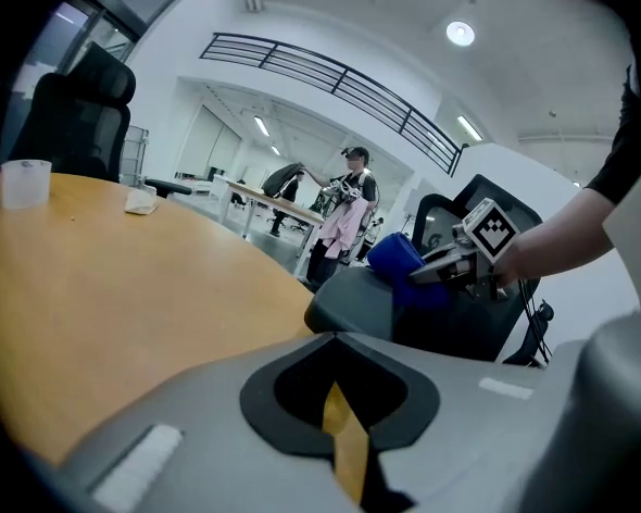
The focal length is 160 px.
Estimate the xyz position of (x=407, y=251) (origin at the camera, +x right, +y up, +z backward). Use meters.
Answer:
(0.154, 0.009, -0.266)

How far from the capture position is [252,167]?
17.101ft

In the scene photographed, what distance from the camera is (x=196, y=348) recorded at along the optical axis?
0.363ft

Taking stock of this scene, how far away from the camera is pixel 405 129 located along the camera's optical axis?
2.59m

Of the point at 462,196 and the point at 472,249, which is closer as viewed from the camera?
the point at 472,249

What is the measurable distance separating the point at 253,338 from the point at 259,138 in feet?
21.53

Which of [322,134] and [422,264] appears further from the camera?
[322,134]

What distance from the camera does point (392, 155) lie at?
2.69 meters

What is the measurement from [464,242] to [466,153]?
4.57 m

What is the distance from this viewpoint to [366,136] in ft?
8.30

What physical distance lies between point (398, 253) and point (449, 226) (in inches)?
12.99

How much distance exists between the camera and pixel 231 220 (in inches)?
123.23

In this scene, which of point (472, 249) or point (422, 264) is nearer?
point (472, 249)

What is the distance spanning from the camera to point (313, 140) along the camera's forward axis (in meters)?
3.69

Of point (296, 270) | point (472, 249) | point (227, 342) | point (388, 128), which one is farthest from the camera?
point (388, 128)

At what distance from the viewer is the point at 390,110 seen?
243.9cm

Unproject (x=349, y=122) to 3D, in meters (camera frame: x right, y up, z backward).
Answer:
(0.484, 2.429, -2.431)

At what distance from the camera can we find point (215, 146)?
14.192 ft

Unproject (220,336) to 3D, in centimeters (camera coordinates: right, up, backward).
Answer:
(-9.5, -7.5, -13.4)

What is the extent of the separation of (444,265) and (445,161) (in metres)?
4.44

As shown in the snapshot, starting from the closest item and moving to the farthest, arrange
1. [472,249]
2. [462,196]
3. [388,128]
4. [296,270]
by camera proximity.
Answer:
[472,249] < [462,196] < [296,270] < [388,128]

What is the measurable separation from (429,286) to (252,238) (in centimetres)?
272.0
